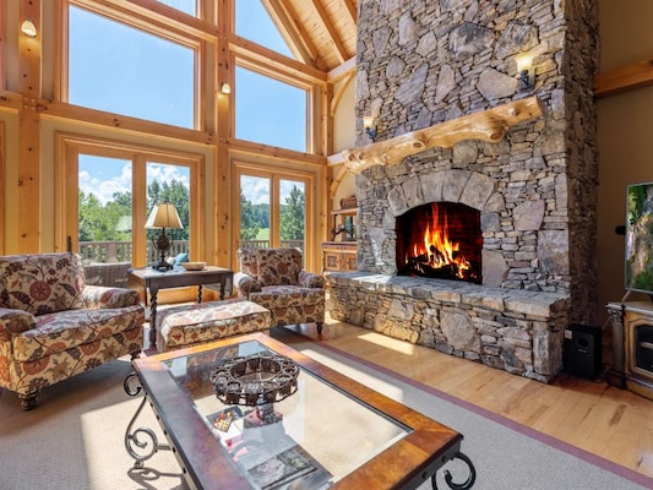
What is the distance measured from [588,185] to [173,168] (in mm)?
5047

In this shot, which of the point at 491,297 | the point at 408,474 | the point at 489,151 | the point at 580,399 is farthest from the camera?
the point at 489,151

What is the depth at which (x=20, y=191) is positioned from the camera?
145 inches

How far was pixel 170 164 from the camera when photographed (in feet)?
16.1

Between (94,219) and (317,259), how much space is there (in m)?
3.89

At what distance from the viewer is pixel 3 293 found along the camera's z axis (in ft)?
7.45

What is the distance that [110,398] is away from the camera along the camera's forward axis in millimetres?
2135

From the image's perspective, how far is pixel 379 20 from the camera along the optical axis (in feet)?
14.8

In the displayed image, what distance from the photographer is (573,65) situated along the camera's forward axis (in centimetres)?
309

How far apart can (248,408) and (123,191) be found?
4.20m

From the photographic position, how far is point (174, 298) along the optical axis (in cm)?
494

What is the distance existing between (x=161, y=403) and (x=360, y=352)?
210cm

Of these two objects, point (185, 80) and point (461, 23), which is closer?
point (461, 23)

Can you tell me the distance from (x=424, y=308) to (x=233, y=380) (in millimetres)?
2313

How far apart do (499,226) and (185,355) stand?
294 cm

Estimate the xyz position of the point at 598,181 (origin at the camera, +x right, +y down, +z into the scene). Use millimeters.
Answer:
(2704, -630, 3531)

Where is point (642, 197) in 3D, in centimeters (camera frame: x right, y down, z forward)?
(218, -33, 247)

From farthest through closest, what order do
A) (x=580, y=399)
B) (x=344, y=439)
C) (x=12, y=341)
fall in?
(x=580, y=399)
(x=12, y=341)
(x=344, y=439)

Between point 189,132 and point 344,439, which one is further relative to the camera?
point 189,132

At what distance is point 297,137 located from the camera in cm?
658

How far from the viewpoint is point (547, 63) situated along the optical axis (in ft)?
9.85

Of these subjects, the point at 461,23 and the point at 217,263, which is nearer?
the point at 461,23

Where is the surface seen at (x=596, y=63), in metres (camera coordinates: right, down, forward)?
(2.64, -1.79, 3.47)
